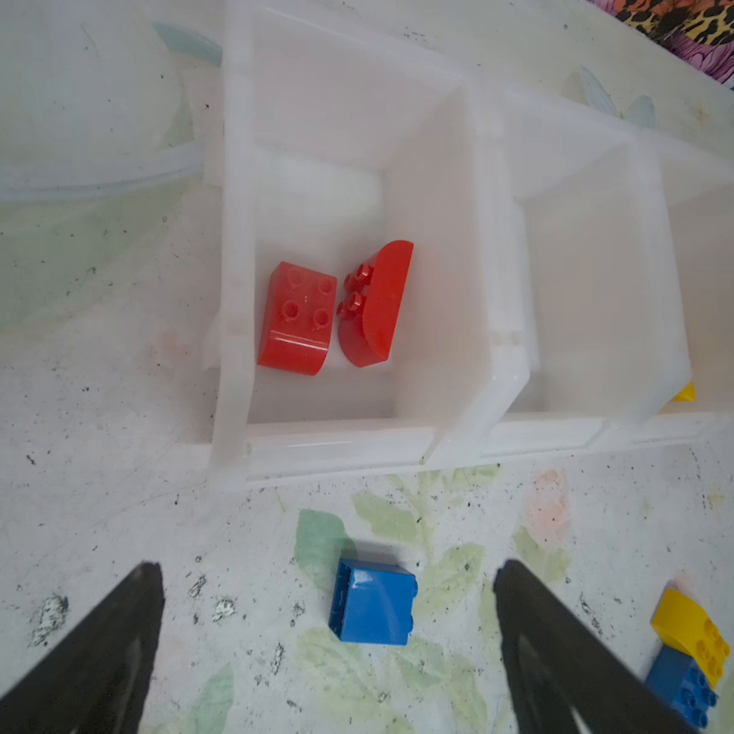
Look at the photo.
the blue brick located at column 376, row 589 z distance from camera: 203 mm
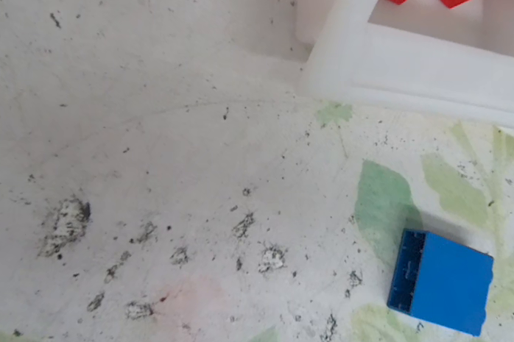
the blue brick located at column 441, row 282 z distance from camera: 193 mm
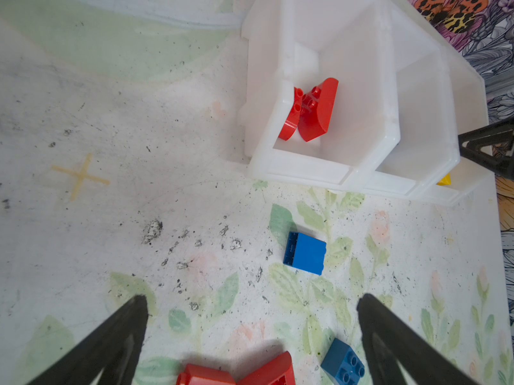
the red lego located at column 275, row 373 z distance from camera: 175 mm
